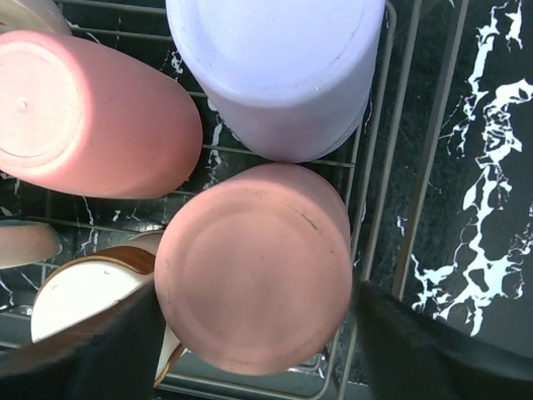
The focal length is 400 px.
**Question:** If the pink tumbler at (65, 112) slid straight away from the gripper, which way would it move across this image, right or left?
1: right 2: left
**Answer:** 2

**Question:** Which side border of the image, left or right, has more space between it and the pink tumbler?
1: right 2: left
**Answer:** 1

